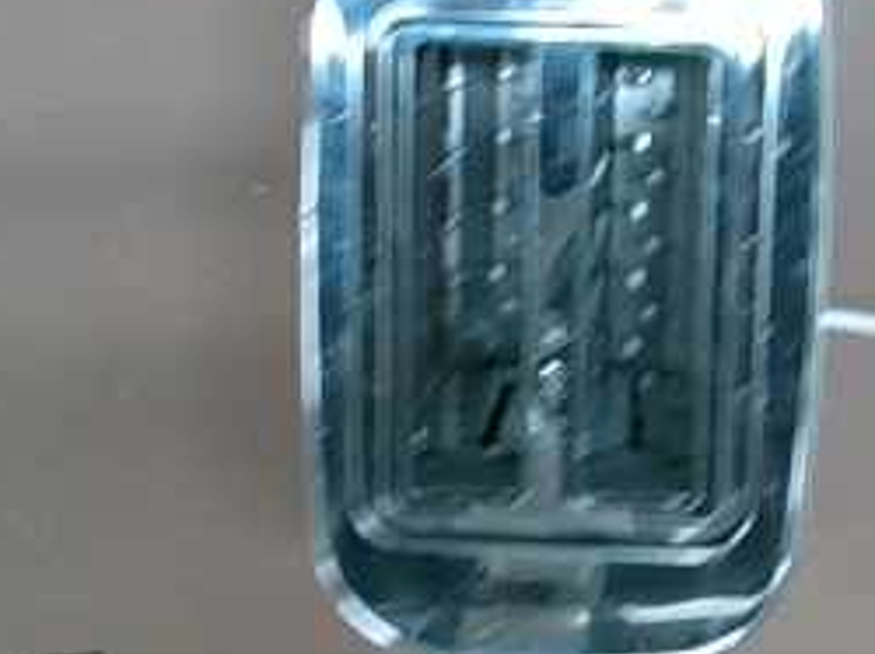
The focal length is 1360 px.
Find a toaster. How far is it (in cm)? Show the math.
Pixel: (568, 253)
Edge pixels: (301, 251), (825, 272)
Span in pixels = √((825 − 301)² + (272 − 251)²) = 524 px
Real span ≈ 15.6 cm
Depth = focal length × real span / span in pixels = 1360 × 15.6 / 524 = 40.5 cm
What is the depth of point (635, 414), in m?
0.418
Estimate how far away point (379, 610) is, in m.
0.416
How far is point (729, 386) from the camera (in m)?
0.411
